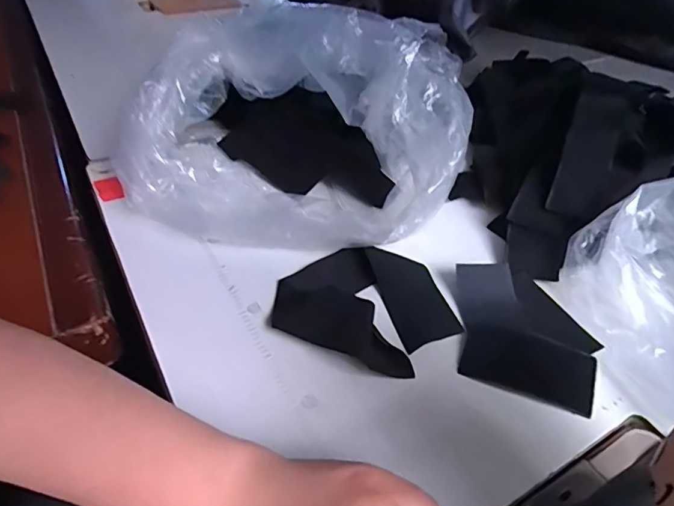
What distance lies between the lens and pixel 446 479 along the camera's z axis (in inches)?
12.37

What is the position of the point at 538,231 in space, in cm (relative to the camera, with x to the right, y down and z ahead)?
(19.9, -2.2, 47.1)

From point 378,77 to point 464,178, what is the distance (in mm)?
172

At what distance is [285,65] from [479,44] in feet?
2.169

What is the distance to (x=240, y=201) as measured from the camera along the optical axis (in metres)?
0.494

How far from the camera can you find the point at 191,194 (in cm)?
48.9

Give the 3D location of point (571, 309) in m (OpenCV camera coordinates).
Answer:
(0.206, 0.050, 0.419)

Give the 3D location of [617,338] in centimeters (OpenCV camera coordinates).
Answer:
(22.7, 6.9, 38.7)

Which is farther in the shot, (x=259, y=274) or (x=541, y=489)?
(x=259, y=274)

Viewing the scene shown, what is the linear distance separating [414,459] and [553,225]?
0.274 m

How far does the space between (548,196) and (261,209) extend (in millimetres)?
289

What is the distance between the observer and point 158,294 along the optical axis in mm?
424

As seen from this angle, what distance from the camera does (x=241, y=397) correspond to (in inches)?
14.16

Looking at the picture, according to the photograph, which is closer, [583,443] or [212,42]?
[583,443]

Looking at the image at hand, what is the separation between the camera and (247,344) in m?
0.391

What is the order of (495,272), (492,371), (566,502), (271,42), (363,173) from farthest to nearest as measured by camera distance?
(363,173), (271,42), (495,272), (492,371), (566,502)

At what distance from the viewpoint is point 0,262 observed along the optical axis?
0.563 m

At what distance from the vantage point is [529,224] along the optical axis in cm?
47.5

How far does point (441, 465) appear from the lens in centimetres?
32.0

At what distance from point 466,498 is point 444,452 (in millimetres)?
31

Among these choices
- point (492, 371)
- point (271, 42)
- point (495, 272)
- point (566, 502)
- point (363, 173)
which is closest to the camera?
point (566, 502)

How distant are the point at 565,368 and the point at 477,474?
0.117 meters

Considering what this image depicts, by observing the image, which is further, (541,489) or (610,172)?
(610,172)
